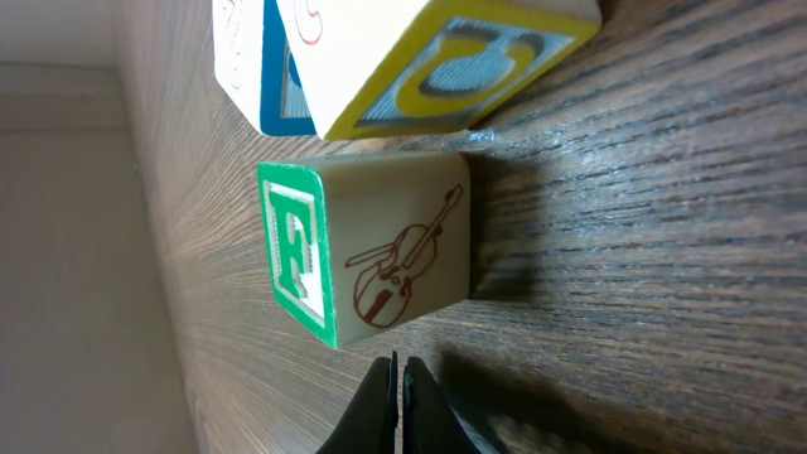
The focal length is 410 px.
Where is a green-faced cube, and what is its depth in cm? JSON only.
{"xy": [368, 231], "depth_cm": 6.5}
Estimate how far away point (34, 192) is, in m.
0.656
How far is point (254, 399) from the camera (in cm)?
26.4
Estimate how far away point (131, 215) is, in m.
0.731
